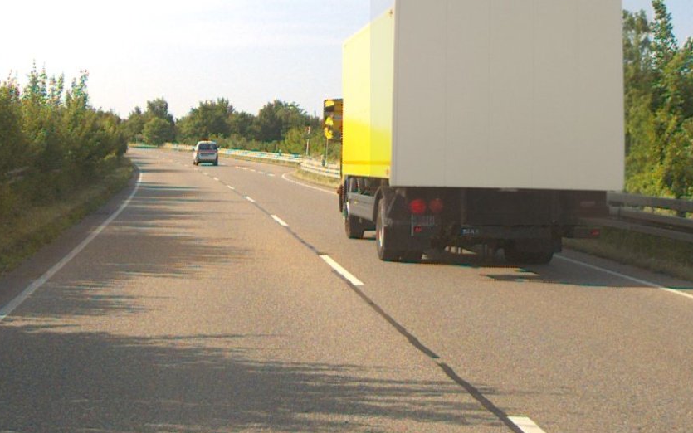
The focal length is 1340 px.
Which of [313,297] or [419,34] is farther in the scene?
[419,34]

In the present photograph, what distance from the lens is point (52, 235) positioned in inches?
838

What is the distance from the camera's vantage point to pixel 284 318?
12.3 m

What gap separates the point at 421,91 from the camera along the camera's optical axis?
57.7 feet

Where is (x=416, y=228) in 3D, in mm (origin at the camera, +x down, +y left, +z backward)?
(145, -897, -17638)

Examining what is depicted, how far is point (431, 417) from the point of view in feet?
26.1

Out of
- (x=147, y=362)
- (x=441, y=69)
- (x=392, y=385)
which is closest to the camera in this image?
(x=392, y=385)

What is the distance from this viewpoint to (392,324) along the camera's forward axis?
1206 centimetres

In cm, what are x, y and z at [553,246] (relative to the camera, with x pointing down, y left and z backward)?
(37, -270, -1789)

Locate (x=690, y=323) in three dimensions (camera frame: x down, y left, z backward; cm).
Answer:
(93, -317, -1286)

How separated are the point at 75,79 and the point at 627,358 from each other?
38962 millimetres

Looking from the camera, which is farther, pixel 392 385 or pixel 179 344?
pixel 179 344

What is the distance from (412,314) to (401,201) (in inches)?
197

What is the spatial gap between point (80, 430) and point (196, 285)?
7.76 metres

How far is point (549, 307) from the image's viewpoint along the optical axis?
13.9m

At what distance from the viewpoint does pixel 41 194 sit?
28956 mm

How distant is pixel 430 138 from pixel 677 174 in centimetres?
1971

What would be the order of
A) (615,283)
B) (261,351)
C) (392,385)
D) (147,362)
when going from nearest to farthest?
1. (392,385)
2. (147,362)
3. (261,351)
4. (615,283)

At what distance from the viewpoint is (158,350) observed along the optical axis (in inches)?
403

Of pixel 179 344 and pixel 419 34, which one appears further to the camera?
pixel 419 34

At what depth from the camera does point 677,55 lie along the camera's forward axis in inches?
1418

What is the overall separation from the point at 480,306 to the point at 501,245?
4.42 meters

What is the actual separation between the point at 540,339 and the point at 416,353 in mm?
1471
